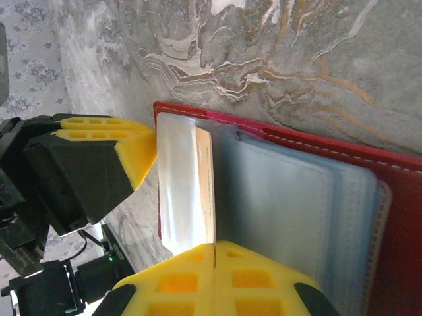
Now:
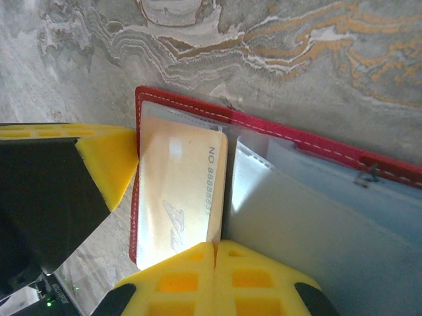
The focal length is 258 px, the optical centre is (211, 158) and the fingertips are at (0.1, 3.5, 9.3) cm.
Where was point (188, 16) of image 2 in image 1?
[184, 52]
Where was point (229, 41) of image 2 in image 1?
[206, 74]
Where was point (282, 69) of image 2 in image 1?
[234, 97]
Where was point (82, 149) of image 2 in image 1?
[118, 150]
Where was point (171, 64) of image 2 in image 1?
[176, 85]
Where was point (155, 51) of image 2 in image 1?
[167, 74]
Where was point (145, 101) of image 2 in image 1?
[160, 113]
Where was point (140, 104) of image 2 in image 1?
[156, 114]
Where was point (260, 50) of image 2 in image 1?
[223, 83]
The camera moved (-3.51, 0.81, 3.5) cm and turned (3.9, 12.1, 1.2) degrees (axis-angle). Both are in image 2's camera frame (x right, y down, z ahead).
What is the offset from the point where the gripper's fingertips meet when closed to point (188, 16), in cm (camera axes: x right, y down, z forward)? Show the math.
In image 1: (184, 52)
Lens distortion: small
Corrected for the turn = (184, 52) rotated by (-3.9, -12.1, -1.2) degrees = (126, 69)
Disparity in x = 126 - 188 = -62 px
Pixels from centre = 126 - 211 = -85 px
Depth = (focal length * move right - pixels from centre * move ahead) / disparity = (258 * (-3.51) - (-85) * 3.5) / (-62) = (-905.58 - (-297.5)) / (-62) = -608.08 / (-62) = 9.8 cm
Right of the camera = (x - centre x) * depth / focal length = (188 - 211) * 9.8 / 258 = -0.9 cm
Down from the camera = (y - centre y) * depth / focal length = (16 - 158) * 9.8 / 258 = -5.4 cm
Offset = (right, down, depth) - fingertips = (-0.9, -5.4, 9.8) - (0.1, 3.5, 9.3) = (-1.0, -8.9, 0.5) cm
Between the fingers? no
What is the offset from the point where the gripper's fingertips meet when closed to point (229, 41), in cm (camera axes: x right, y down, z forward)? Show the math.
In image 1: (206, 74)
Lens distortion: small
Corrected for the turn = (206, 74) rotated by (-3.9, -12.1, -1.2) degrees = (149, 92)
Disparity in x = 149 - 229 = -80 px
Pixels from centre = 149 - 211 = -62 px
Depth = (focal length * move right - pixels from centre * move ahead) / disparity = (258 * (-3.51) - (-62) * 3.5) / (-80) = (-905.58 - (-217)) / (-80) = -688.58 / (-80) = 8.6 cm
Right of the camera = (x - centre x) * depth / focal length = (229 - 211) * 8.6 / 258 = 0.6 cm
Down from the camera = (y - centre y) * depth / focal length = (41 - 158) * 8.6 / 258 = -3.9 cm
Offset = (right, down, depth) - fingertips = (0.6, -3.9, 8.6) - (0.1, 3.5, 9.3) = (0.5, -7.4, -0.7) cm
Between the fingers? no
